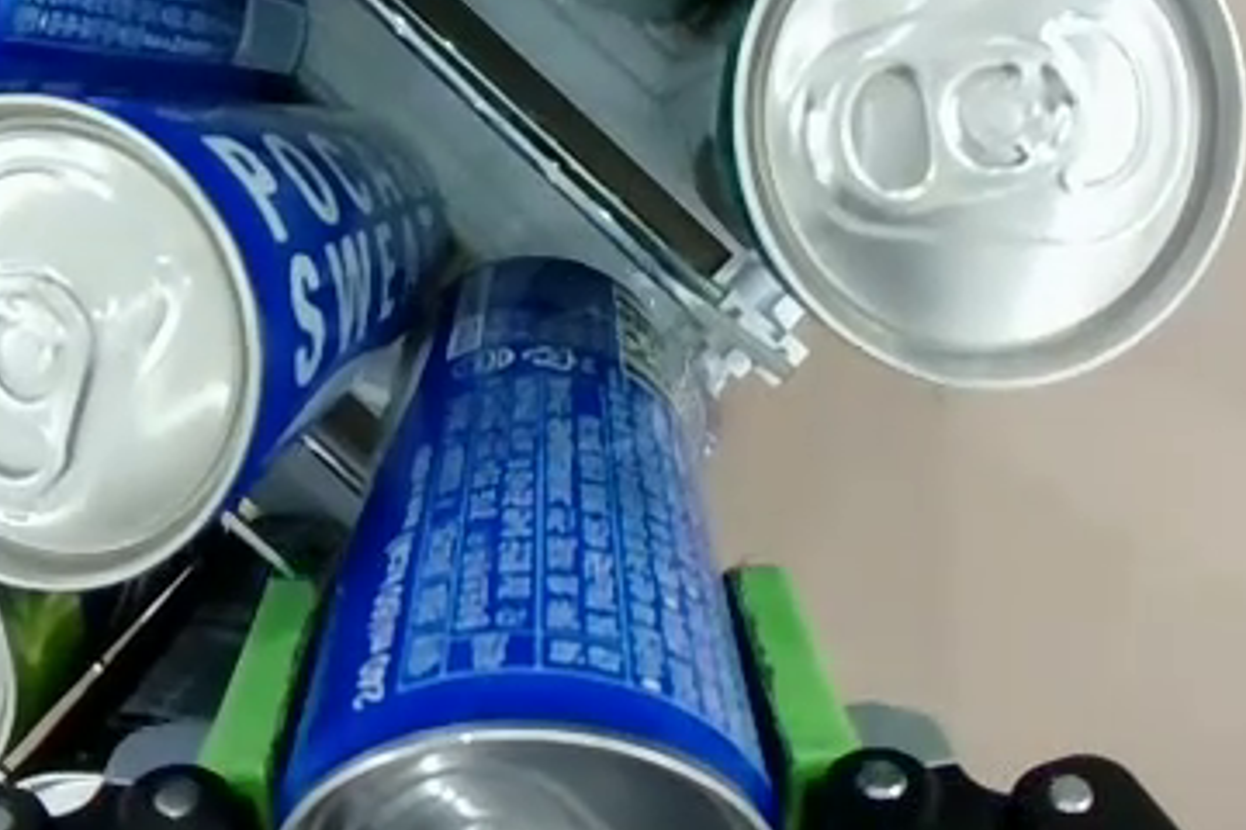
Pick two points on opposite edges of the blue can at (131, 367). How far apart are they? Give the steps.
Real span ≈ 4.9 cm
Edge pixels: (123, 579), (141, 105)
Span in pixels = √((141 - 123)² + (579 - 105)²) = 474 px
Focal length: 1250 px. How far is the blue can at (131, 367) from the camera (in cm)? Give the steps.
Distance = focal length × real span / span in pixels = 1250 × 4.9 / 474 = 12.9 cm
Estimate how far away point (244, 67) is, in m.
0.20
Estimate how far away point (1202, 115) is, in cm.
11.3
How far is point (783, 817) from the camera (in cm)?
11.1
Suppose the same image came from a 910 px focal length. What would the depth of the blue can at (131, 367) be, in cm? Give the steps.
Distance = focal length × real span / span in pixels = 910 × 4.9 / 474 = 9.4 cm
